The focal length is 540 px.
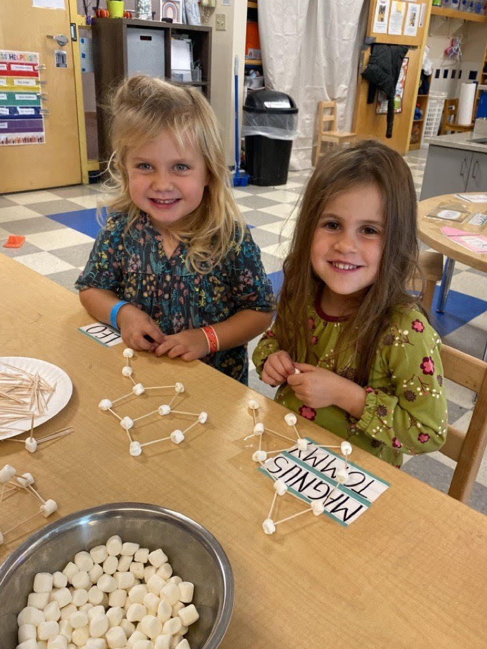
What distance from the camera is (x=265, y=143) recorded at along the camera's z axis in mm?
4982

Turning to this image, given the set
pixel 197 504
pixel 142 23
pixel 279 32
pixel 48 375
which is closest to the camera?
pixel 197 504

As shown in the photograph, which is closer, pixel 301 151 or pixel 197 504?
pixel 197 504

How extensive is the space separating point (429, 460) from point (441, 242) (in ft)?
2.39

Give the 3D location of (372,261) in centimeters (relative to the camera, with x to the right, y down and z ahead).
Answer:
(21, -10, 90)

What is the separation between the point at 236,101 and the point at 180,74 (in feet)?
1.97

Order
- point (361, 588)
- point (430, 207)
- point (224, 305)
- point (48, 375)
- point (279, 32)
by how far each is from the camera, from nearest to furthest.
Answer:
point (361, 588)
point (48, 375)
point (224, 305)
point (430, 207)
point (279, 32)

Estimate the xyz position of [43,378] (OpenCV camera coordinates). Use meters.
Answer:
(-0.33, 0.09, 0.90)

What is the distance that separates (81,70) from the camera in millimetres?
4408

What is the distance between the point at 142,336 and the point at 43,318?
0.23 metres

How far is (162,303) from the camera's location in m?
1.26

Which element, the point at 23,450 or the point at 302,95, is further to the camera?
the point at 302,95

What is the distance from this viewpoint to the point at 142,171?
3.69 ft

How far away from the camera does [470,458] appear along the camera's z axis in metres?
0.87

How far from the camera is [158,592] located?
53 centimetres

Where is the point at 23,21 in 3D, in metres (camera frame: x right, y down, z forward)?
(-1.61, -2.22, 3.96)

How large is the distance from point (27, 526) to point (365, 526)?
39 centimetres

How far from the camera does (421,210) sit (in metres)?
2.24

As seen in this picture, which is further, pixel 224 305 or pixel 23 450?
pixel 224 305

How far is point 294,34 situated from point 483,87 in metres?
2.28

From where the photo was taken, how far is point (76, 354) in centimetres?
99

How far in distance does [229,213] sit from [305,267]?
0.29 metres

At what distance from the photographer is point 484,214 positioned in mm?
2206
